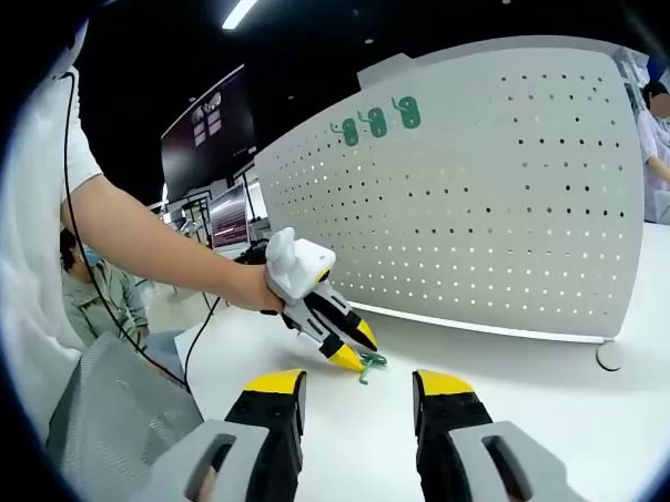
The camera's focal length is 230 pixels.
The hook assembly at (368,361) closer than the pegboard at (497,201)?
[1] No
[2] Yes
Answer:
1
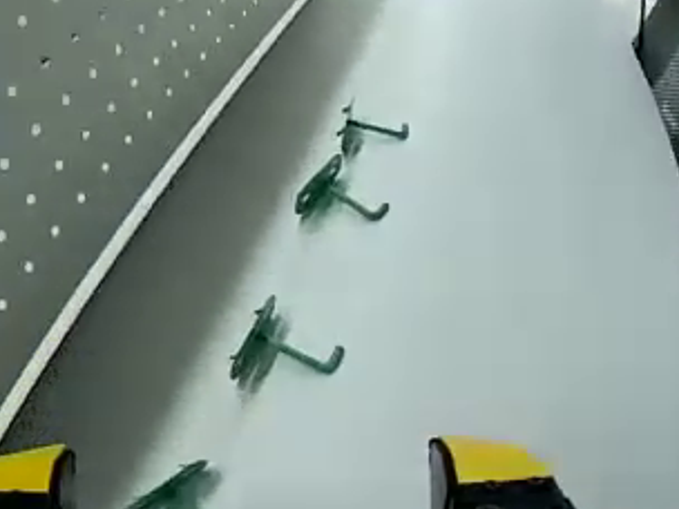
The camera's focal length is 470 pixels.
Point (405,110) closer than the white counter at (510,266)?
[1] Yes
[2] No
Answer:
2
